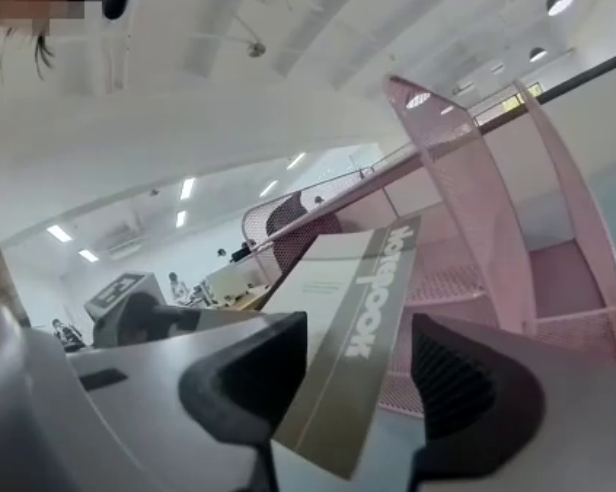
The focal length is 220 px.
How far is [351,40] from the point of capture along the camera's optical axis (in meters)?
2.47

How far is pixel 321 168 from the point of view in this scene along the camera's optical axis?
494.4 centimetres

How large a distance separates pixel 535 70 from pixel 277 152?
5.65m

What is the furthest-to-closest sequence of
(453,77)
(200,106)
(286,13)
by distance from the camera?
(453,77) → (200,106) → (286,13)

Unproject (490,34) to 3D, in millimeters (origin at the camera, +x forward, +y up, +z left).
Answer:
(2011, 3990, -3283)

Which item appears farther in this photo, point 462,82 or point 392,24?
point 462,82

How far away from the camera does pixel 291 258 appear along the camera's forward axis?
29.2 centimetres

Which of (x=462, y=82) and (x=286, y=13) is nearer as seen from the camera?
(x=286, y=13)

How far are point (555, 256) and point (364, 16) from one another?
385.9 centimetres

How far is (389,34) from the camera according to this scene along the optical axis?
2.38 metres

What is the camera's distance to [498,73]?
103.76 inches

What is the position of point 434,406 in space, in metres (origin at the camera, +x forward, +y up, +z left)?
(0.070, -0.067, -0.046)

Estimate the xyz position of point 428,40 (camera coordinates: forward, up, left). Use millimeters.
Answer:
(2404, 3602, -1963)

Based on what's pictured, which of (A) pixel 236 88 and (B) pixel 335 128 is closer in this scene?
(A) pixel 236 88

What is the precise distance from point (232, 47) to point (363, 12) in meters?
1.94

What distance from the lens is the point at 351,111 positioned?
3.70 metres

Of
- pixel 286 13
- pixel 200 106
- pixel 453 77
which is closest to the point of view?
pixel 286 13

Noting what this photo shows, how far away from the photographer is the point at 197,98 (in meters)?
2.44

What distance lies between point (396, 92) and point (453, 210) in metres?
0.07

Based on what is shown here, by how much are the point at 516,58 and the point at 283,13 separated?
15.902 ft

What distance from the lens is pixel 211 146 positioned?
101.76 inches

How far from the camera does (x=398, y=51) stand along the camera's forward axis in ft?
8.88

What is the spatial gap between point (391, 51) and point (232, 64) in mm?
2678
